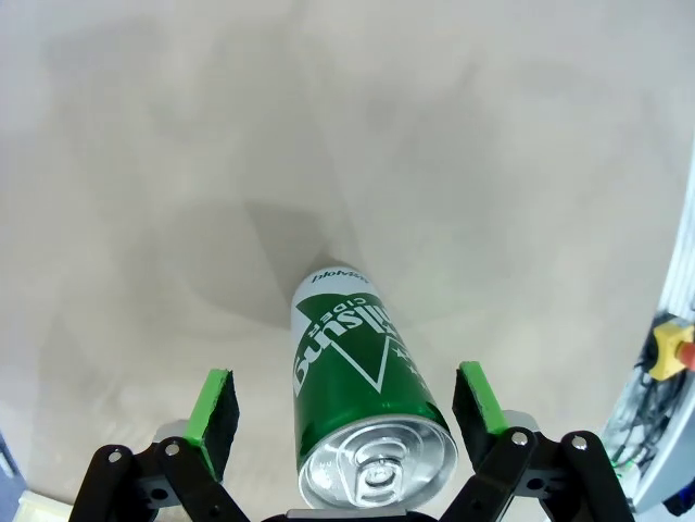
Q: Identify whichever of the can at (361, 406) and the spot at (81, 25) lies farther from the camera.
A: spot at (81, 25)
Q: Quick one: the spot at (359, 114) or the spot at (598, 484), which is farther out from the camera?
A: spot at (359, 114)
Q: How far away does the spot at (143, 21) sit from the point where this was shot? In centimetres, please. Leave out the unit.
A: 16.1
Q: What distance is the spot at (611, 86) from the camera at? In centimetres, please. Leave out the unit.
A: 20.7
